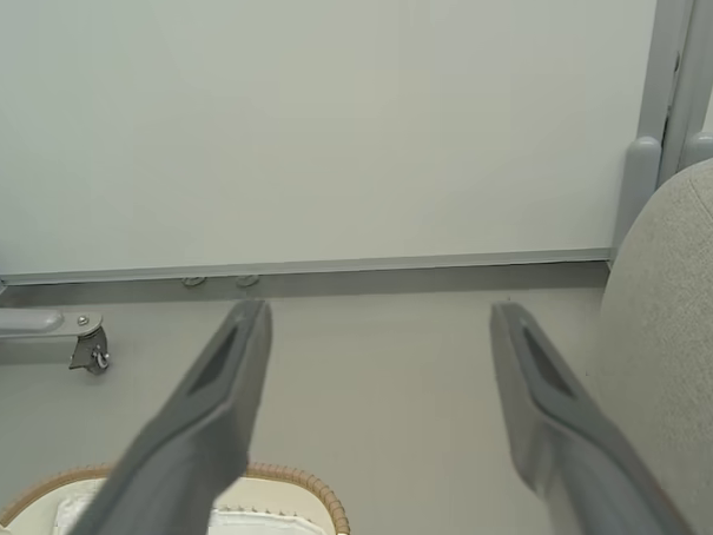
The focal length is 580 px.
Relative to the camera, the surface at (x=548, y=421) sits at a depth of 8.2 cm.
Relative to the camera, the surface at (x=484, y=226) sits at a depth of 78.9 cm.
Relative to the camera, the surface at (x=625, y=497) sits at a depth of 7.0 cm.
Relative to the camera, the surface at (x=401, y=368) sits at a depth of 75.6 cm.
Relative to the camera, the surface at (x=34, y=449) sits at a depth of 72.3 cm.
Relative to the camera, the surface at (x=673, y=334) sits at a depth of 37.8 cm.
